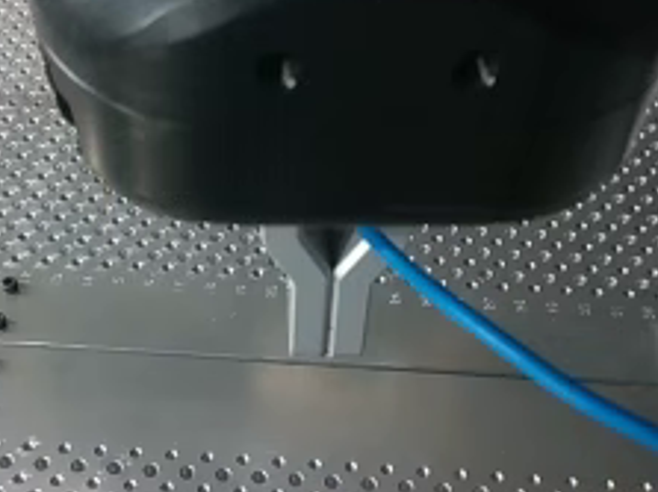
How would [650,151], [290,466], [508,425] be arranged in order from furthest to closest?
[650,151] → [508,425] → [290,466]

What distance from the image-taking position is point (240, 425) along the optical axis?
504 mm

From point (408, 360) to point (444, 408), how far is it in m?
0.04

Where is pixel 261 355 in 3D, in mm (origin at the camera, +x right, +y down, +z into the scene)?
(-41, 66, 540)

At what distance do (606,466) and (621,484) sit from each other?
0.039 feet

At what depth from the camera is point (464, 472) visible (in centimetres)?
49.8

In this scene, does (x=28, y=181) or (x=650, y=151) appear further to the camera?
(x=650, y=151)

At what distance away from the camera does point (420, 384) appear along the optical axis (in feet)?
1.76

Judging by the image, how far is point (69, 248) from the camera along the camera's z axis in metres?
0.59

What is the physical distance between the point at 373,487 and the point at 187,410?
114 mm

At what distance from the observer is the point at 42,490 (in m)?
0.47

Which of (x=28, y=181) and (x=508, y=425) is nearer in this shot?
(x=508, y=425)

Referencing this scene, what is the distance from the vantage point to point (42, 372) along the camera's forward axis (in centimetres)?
51.8

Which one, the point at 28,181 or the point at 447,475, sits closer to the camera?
the point at 447,475

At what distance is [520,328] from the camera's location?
57.1 centimetres

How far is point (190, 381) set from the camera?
52.2cm

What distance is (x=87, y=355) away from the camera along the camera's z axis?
1.738ft

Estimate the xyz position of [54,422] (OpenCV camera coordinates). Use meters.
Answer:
(-0.156, 0.100, 0.496)

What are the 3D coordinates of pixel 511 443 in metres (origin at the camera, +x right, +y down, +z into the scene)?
(0.103, 0.112, 0.513)

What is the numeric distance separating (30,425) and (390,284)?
242mm

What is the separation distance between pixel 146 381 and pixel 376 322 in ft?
0.48

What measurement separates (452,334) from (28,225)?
292mm

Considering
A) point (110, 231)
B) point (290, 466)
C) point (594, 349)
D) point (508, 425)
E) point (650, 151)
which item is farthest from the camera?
point (650, 151)
